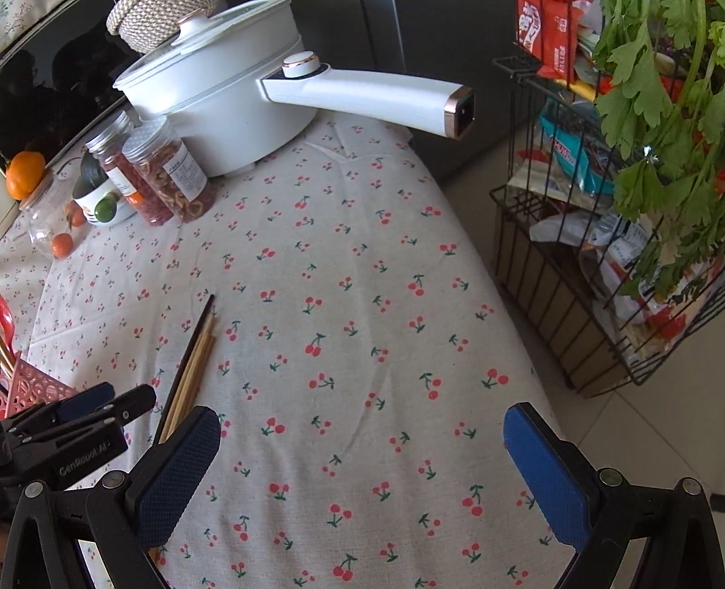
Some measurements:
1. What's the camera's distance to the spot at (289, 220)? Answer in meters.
~0.306 meters.
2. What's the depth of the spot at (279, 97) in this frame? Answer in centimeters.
~27.7 centimeters.
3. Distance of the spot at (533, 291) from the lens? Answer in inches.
~16.5 inches.
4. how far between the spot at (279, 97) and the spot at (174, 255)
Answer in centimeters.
~19.8 centimeters.
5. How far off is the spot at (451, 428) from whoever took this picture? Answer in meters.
~0.187 meters.
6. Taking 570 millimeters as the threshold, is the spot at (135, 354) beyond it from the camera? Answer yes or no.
No.
